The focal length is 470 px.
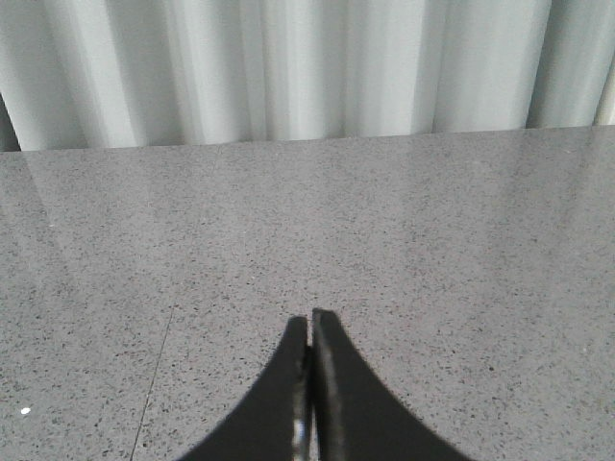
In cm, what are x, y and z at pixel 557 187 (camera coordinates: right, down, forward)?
(29.2, -3.6, 55.0)

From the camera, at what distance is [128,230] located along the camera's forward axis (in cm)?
49.6

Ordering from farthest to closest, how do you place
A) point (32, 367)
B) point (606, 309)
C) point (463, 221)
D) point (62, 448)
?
1. point (463, 221)
2. point (606, 309)
3. point (32, 367)
4. point (62, 448)

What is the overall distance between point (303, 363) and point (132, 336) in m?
0.32

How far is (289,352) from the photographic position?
9.2 cm

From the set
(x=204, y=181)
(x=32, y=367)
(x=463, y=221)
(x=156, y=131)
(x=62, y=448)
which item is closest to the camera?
(x=62, y=448)

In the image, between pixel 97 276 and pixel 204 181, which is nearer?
pixel 97 276

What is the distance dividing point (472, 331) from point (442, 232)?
0.13 m

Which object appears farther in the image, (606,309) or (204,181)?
(204,181)

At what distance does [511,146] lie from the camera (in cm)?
64.6

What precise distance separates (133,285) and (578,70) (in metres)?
0.65

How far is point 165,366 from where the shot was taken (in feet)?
1.13

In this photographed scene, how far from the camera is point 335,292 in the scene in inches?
16.05

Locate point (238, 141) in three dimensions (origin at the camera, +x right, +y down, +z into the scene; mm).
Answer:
(-95, -113, 688)

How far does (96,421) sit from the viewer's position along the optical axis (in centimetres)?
31.0

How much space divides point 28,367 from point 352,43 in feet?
1.71

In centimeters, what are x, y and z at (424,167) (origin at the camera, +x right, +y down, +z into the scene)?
(15.2, -6.6, 60.2)

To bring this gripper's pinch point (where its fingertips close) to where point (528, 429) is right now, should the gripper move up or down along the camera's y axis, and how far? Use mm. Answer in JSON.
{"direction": "down", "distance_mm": 99}

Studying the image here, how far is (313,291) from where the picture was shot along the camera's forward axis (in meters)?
0.41

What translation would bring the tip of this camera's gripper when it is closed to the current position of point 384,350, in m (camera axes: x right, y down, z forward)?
(0.057, 0.066, 0.237)

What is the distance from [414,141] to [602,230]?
0.27m

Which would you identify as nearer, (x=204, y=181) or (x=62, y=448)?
(x=62, y=448)

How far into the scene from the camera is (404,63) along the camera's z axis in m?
0.63

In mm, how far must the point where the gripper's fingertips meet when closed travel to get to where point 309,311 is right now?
275

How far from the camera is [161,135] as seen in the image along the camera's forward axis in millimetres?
689

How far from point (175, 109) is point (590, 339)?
57.3 centimetres

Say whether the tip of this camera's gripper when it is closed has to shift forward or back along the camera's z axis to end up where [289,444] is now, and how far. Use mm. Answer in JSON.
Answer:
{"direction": "back", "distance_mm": 52}
